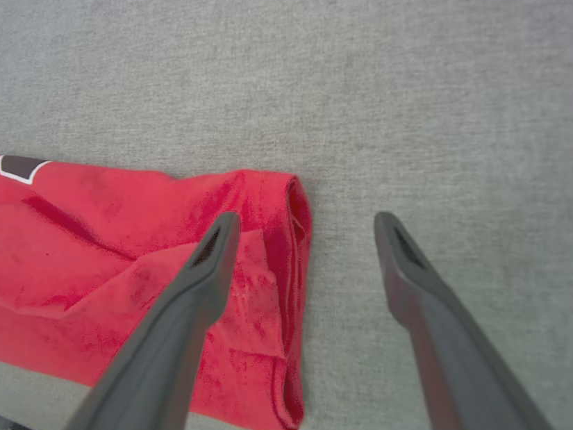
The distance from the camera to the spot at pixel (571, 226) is 11.7cm.
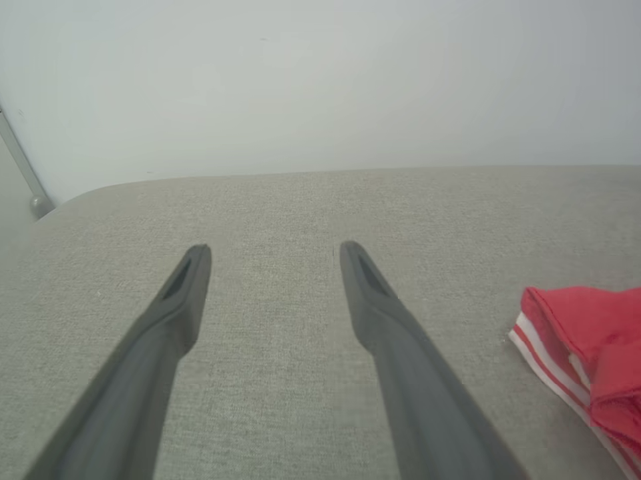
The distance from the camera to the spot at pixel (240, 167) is 67.1cm.
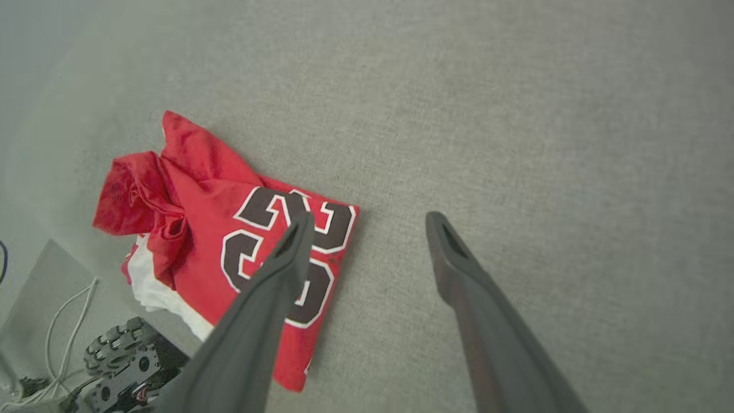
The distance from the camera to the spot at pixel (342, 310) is 20.7cm.
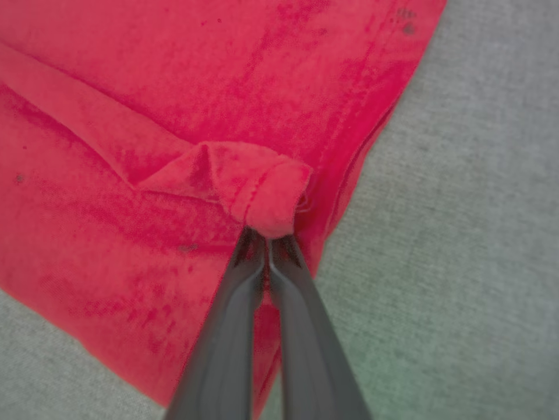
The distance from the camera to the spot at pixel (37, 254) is 10.6cm.
